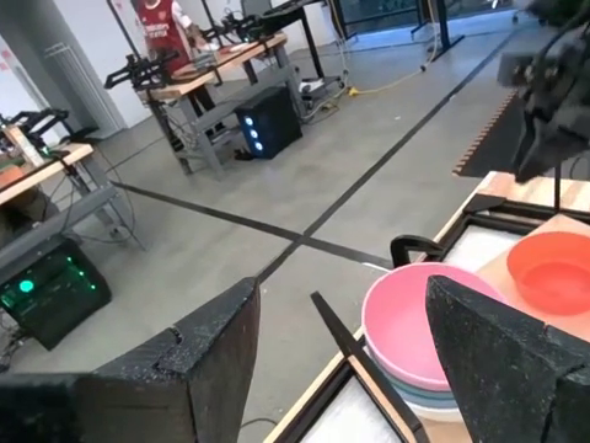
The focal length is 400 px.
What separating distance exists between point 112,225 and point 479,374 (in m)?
3.229

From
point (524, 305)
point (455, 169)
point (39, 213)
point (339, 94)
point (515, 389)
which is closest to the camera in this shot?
point (515, 389)

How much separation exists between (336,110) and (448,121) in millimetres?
1224

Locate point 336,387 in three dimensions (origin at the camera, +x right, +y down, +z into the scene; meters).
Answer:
(0.061, 0.243, 0.580)

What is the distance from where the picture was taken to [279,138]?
3.347 meters

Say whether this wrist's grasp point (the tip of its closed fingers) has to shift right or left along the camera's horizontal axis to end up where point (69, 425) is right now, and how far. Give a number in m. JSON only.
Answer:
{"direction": "left", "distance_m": 0.034}

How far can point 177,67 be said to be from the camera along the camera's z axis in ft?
10.716

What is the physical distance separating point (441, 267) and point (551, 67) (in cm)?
23.7

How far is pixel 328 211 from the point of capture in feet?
8.024

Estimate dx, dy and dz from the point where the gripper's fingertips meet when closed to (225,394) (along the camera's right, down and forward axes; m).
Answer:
(-0.027, 0.013, -0.032)

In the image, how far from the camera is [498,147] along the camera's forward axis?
2.358 meters

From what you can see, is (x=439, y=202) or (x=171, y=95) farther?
(x=171, y=95)

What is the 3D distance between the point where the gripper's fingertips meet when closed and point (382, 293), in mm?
367

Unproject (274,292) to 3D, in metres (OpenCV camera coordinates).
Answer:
(-0.103, 0.361, 2.036)

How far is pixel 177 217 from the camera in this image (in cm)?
308.7

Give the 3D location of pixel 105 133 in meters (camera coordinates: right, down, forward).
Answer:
(-2.583, -1.197, 5.466)

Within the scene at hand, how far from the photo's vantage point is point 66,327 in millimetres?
2332

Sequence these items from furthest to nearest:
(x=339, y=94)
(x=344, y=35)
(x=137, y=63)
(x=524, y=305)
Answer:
1. (x=344, y=35)
2. (x=339, y=94)
3. (x=137, y=63)
4. (x=524, y=305)

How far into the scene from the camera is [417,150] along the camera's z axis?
2.676m

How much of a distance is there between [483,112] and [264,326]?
2.160 meters

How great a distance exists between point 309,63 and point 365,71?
702mm

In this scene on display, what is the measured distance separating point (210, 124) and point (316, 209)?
1253mm

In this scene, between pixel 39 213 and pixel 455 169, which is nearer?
pixel 455 169

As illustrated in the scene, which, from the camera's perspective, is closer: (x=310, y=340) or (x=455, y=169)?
(x=310, y=340)

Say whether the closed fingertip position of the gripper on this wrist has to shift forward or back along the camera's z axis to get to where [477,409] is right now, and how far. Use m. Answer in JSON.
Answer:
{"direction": "back", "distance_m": 0.030}

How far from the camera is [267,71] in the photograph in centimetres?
350.8

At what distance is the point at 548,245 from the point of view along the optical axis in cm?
54.0
